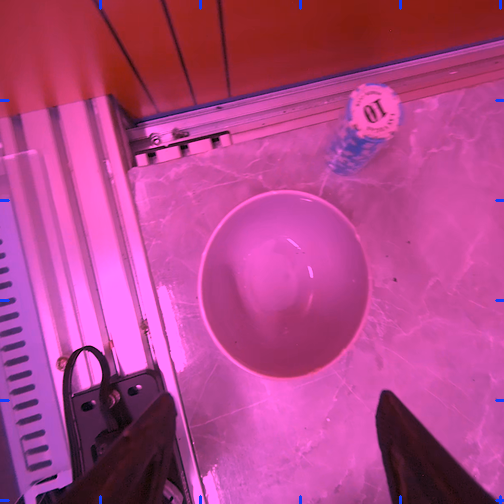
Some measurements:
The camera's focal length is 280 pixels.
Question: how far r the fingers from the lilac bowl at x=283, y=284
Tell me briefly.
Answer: 14.8 centimetres.

